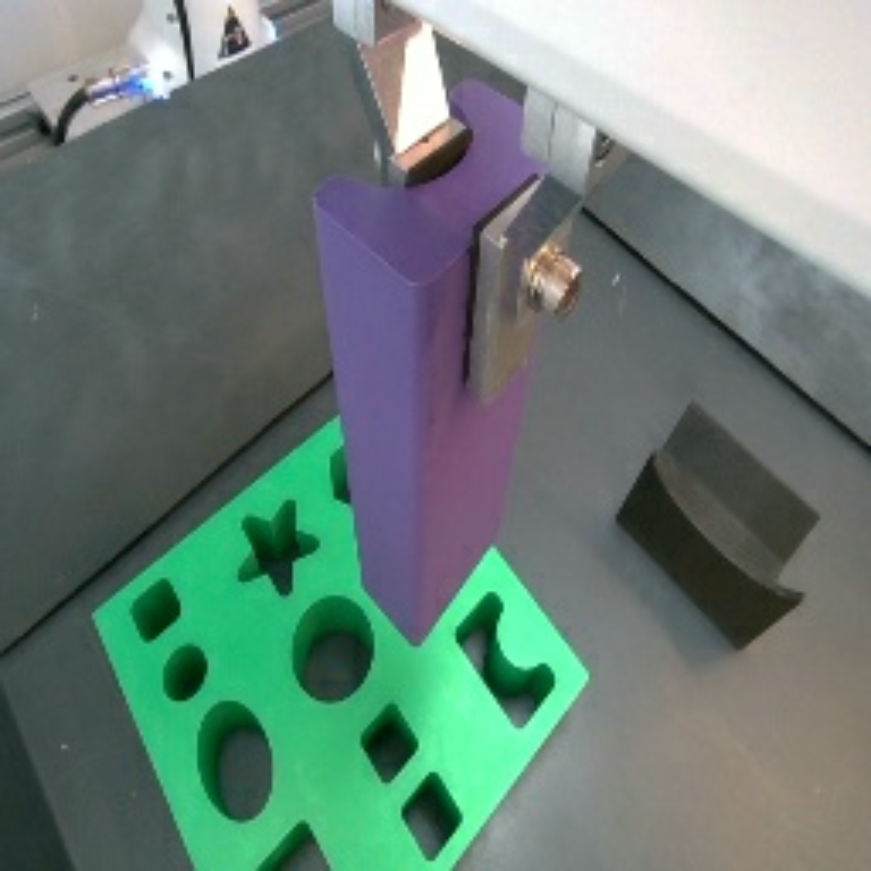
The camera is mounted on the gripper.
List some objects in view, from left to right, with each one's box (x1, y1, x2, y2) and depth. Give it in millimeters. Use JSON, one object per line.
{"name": "green shape sorting board", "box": [95, 422, 589, 871], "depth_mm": 320}
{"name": "black plastic bracket", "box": [616, 405, 820, 646], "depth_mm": 449}

